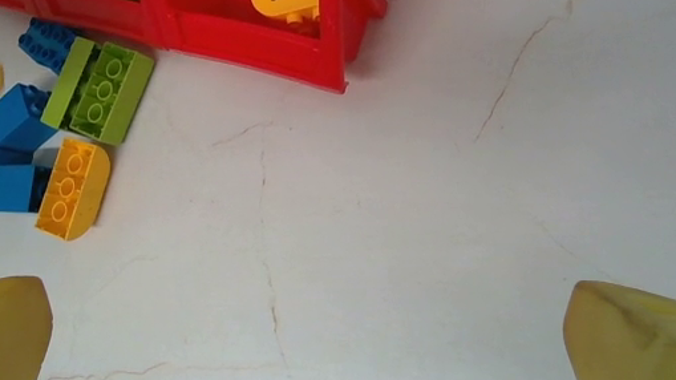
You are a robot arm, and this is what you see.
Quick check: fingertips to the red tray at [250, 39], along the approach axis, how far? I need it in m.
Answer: about 0.205 m
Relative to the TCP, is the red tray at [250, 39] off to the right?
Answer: no
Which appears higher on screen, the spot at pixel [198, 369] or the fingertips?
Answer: the fingertips
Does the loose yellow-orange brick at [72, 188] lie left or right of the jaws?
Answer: left
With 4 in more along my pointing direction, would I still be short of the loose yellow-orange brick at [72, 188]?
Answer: yes
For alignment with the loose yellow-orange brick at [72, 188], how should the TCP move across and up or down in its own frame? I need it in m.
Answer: left by 0.154 m, then down by 0.123 m
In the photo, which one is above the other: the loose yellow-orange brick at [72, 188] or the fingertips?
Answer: the loose yellow-orange brick at [72, 188]
